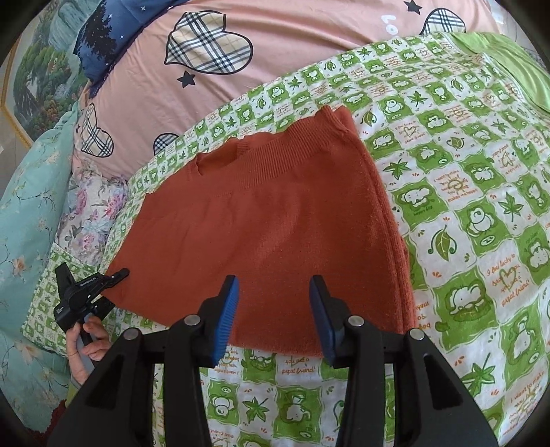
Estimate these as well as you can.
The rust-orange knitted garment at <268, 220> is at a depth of 22.1 cm.
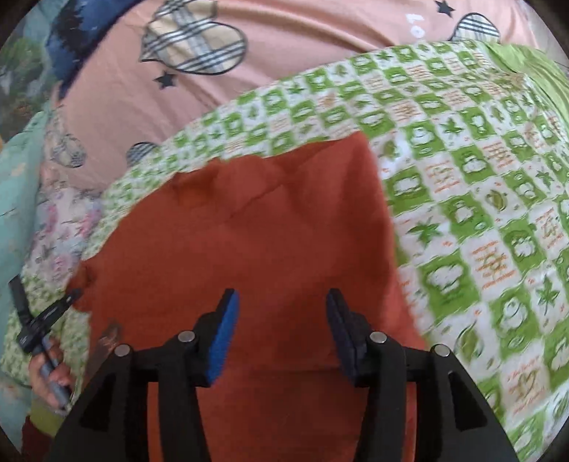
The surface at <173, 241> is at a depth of 29.4 cm.
